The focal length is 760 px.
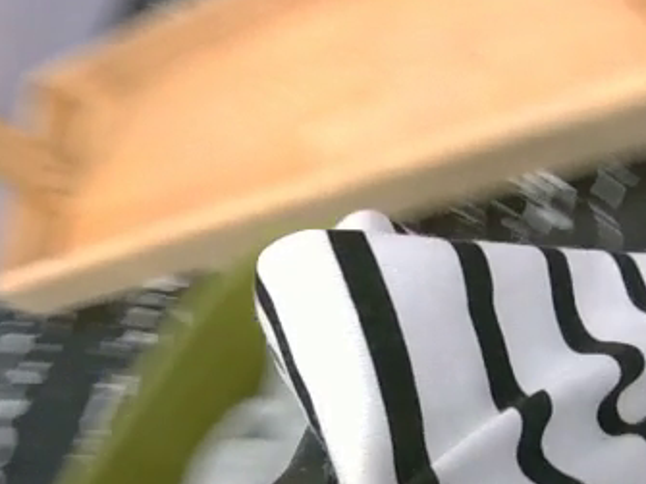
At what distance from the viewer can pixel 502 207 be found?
47.8cm

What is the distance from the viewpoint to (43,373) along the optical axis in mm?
649

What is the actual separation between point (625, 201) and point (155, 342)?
1.179 feet

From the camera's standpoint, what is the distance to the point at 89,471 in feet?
1.15

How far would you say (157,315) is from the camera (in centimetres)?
60.4

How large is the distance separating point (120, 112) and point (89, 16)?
174 mm

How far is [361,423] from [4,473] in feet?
2.02

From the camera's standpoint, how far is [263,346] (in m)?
0.38

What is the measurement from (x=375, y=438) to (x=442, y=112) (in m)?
0.46

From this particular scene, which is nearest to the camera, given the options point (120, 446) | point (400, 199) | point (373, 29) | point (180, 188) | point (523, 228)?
point (120, 446)

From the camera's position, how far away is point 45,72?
75.1 cm

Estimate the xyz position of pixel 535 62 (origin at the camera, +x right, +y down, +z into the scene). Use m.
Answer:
(0.141, -0.117, 0.507)

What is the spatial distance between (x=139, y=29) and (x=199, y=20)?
0.194 feet

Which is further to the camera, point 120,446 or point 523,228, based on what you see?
point 523,228

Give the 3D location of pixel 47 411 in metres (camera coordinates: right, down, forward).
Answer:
(-0.228, 0.141, 0.626)

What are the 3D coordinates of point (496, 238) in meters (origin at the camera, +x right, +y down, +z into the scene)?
(0.109, -0.002, 0.471)

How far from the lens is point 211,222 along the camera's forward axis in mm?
538

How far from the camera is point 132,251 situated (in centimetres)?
58.0

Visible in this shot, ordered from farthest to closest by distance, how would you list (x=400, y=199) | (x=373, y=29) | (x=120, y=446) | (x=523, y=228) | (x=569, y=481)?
(x=373, y=29) > (x=400, y=199) > (x=523, y=228) > (x=120, y=446) > (x=569, y=481)

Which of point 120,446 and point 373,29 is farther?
point 373,29

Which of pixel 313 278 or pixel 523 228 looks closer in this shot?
pixel 313 278

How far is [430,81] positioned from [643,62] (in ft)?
0.48

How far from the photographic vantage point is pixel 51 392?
634mm
